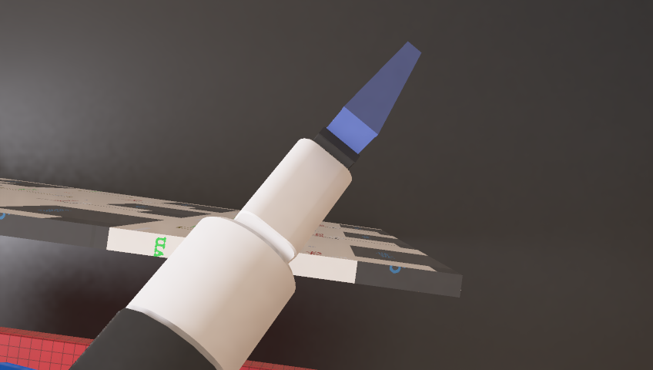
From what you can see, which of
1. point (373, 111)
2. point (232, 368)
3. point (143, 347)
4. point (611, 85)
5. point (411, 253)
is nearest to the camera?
point (143, 347)

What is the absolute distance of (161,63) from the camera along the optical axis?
62.94 inches

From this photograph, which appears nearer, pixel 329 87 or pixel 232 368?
pixel 232 368

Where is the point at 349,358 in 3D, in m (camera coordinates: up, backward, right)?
(-0.385, -1.586, 0.052)

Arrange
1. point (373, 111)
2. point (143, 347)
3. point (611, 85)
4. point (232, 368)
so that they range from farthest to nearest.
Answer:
point (611, 85), point (373, 111), point (232, 368), point (143, 347)

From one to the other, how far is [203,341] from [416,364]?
4.380 feet

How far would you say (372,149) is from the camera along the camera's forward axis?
159.5 centimetres

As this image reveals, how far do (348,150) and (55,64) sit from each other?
4.609 ft

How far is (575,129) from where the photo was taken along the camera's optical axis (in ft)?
5.234

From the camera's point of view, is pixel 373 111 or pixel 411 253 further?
pixel 411 253

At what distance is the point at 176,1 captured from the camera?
160.1 centimetres

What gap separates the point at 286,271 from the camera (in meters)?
0.350

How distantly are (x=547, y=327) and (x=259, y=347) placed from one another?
0.641 metres

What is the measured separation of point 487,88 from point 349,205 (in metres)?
0.404

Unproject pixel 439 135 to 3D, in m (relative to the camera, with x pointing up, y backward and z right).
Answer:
(0.111, -1.595, 0.252)

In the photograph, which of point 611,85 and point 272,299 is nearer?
point 272,299

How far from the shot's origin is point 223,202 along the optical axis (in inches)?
62.69

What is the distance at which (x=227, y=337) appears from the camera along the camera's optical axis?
32.4cm

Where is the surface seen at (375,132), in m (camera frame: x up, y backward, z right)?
(0.025, -0.345, 0.024)

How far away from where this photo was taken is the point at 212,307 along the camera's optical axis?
0.323m

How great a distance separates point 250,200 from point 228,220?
0.60 inches

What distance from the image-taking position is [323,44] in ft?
5.247

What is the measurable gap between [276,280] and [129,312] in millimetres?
69
